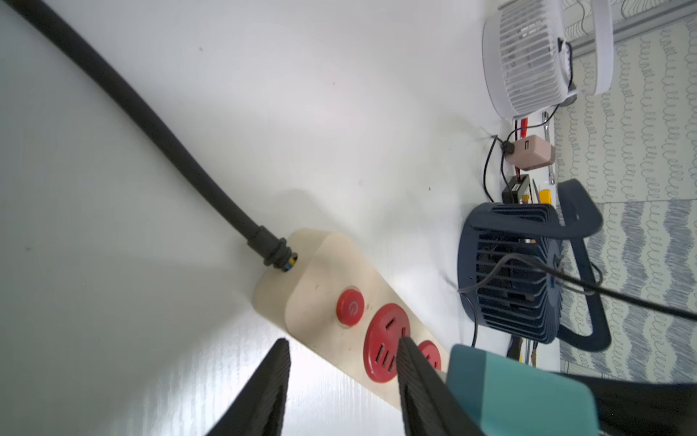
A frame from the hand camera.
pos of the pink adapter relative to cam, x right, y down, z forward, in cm (24.3, -7.7, 32.4)
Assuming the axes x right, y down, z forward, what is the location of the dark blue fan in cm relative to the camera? (16.0, 4.9, 21.3)
